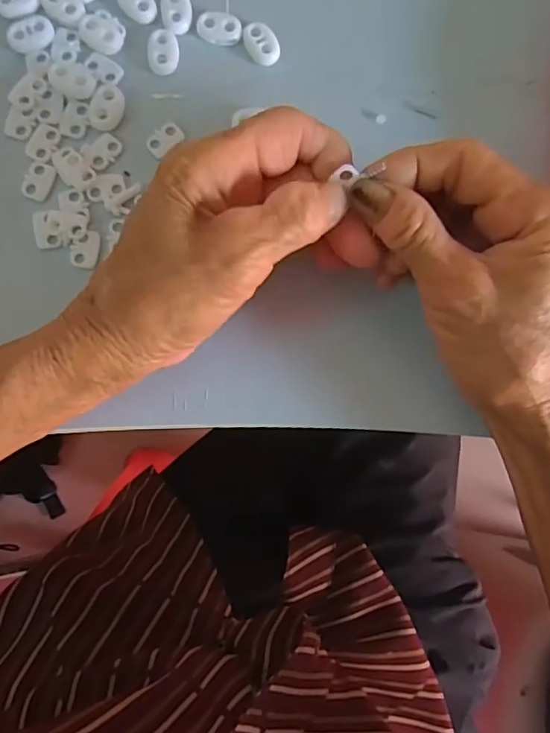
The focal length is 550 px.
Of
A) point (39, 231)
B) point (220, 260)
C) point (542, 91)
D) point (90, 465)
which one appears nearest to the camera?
point (220, 260)

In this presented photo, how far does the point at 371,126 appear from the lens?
10.83 inches

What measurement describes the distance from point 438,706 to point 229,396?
0.25 m

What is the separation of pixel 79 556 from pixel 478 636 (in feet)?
0.91

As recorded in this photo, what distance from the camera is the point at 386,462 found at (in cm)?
39.3

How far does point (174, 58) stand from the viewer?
27.0 centimetres

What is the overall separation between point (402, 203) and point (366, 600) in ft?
0.85

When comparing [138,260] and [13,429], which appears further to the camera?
[13,429]

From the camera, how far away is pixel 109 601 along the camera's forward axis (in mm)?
339

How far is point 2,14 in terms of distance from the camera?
0.26 metres

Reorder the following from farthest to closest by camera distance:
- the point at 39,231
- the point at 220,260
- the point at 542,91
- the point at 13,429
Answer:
the point at 542,91 > the point at 39,231 > the point at 13,429 > the point at 220,260

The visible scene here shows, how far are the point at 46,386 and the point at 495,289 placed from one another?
170 millimetres

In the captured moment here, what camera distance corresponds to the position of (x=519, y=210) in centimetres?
20.1

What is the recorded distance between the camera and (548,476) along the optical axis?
22.6 cm

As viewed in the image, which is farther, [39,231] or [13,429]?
[39,231]

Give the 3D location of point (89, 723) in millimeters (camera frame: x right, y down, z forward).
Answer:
(-84, 162, 250)

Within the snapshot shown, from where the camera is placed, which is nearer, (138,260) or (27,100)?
(138,260)

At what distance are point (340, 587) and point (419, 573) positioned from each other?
0.06m

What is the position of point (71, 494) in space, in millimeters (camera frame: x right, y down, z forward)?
(-345, 217, 935)

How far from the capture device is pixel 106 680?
29.1 centimetres

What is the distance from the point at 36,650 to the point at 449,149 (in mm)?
343

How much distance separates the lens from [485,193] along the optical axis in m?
0.21

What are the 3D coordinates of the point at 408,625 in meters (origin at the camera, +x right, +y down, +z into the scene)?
(0.085, 0.165, 0.351)
